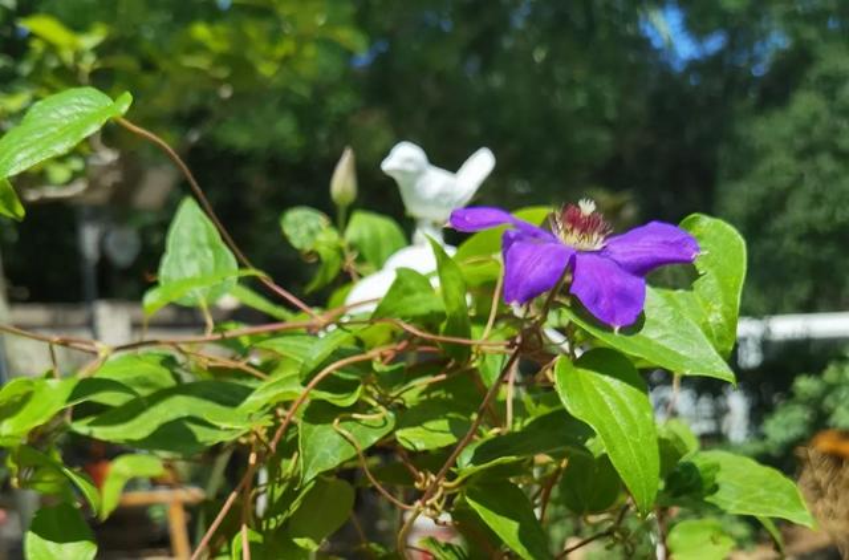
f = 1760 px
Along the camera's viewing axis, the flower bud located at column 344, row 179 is 110.9 centimetres out.
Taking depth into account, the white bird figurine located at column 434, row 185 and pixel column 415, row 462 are 23.0 centimetres apart.
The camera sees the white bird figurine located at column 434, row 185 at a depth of 104.4 centimetres.
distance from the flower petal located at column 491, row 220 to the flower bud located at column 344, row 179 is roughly 33.0 centimetres
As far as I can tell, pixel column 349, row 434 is 79.0 centimetres from the camera.
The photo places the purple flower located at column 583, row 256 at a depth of 75.8 centimetres.
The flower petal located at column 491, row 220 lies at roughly 79.1 centimetres from the camera.
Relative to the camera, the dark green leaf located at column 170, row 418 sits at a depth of 83.8 centimetres.
